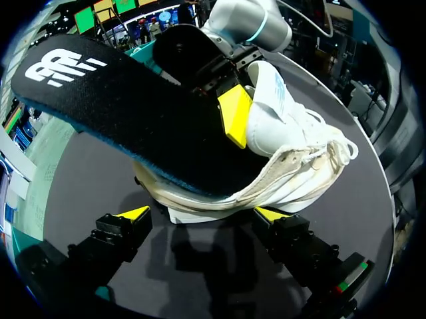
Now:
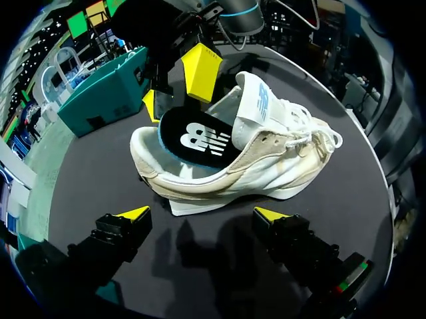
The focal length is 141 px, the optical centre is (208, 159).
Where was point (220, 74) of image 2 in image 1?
hidden
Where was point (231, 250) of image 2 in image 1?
[232, 263]
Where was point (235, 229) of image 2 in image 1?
[237, 242]
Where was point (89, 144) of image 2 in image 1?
[89, 139]
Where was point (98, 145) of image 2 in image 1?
[97, 141]
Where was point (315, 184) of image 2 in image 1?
[324, 196]
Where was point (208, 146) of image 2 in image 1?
moved
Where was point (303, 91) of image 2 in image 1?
[313, 96]
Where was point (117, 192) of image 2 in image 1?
[113, 192]
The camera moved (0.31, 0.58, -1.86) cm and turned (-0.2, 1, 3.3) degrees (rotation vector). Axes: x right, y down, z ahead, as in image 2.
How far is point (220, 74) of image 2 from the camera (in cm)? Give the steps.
In image 1: hidden, so can't triangulate
Depth by eye ≈ 39.2 cm
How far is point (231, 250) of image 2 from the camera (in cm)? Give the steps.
In image 1: (232, 263)
Lens distortion: too large to triangulate
Depth by eye ≈ 15.1 cm
